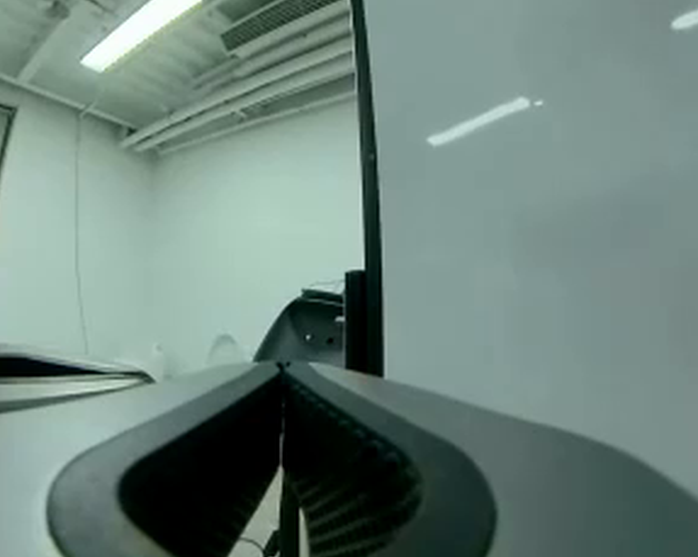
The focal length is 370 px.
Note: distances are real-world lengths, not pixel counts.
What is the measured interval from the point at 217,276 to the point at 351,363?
2.670 metres

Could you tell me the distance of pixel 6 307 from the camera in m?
2.269

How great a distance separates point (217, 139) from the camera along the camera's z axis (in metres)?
2.790

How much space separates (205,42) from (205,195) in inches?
50.63

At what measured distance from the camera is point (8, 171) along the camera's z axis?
6.907ft

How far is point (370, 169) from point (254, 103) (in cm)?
221.3

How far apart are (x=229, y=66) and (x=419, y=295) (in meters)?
2.475

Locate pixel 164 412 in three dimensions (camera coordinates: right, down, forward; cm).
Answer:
(-4.0, 3.2, 7.7)

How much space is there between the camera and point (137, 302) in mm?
3273

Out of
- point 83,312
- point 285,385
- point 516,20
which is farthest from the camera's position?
point 83,312

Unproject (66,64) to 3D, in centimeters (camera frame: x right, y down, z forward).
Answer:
(-208.1, -150.8, 189.8)

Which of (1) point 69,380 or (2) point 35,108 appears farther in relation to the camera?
(2) point 35,108

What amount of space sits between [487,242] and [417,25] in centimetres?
22.6

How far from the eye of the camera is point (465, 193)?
300 millimetres

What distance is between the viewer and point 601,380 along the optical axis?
0.239 metres

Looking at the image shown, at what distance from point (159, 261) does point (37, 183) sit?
1311mm

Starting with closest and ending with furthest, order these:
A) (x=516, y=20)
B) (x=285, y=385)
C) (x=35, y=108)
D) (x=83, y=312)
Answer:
(x=285, y=385) < (x=516, y=20) < (x=35, y=108) < (x=83, y=312)

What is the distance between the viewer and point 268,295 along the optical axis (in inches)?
101.78

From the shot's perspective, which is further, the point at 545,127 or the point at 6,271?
the point at 6,271

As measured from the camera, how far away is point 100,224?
2.868 m

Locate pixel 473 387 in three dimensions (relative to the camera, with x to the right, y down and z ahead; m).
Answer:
(0.100, 0.089, 0.302)

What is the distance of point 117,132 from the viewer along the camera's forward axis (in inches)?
111.93

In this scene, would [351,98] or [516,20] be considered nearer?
[516,20]
